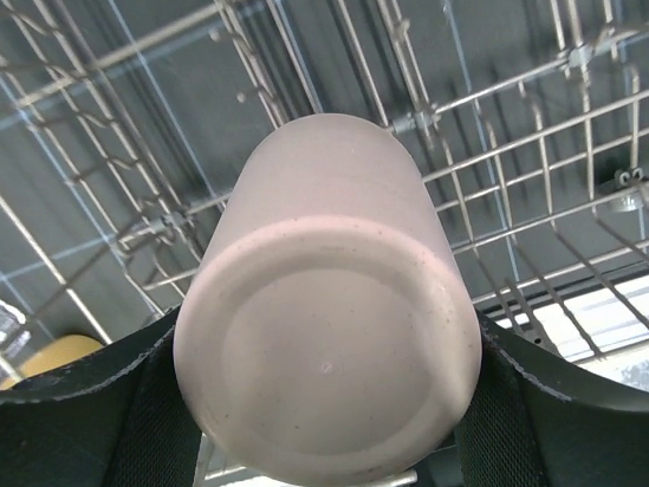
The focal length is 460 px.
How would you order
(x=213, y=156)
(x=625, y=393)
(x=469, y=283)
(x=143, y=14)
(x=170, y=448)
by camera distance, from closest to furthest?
(x=625, y=393) → (x=170, y=448) → (x=143, y=14) → (x=213, y=156) → (x=469, y=283)

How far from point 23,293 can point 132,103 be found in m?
0.212

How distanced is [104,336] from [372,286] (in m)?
0.413

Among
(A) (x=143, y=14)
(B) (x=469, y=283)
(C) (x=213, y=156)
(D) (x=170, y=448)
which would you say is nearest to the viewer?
(D) (x=170, y=448)

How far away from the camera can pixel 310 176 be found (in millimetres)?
107

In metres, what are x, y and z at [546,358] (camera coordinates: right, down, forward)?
(0.045, 0.023, 0.091)

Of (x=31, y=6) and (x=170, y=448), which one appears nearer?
(x=170, y=448)

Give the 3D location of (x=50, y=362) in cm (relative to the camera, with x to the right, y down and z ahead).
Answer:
(-22.9, 9.9, 39.1)

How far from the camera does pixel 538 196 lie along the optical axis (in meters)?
0.355

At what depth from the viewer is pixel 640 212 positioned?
1.166 ft

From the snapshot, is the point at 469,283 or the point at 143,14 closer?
the point at 143,14

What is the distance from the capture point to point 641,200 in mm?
307

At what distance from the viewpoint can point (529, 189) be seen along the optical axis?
1.158ft

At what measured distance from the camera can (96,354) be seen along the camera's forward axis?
0.313 feet

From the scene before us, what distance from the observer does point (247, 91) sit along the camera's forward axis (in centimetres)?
33.2

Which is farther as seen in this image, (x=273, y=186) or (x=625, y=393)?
(x=273, y=186)

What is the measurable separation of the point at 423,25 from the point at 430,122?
0.072m

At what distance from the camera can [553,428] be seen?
7.0 cm

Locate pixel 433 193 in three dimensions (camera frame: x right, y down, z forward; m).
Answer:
(0.085, -0.039, 0.358)

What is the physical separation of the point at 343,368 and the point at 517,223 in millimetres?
316

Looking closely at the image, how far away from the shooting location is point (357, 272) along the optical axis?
87 millimetres

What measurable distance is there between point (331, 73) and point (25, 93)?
223 mm

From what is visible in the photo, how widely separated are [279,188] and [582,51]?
25.2cm
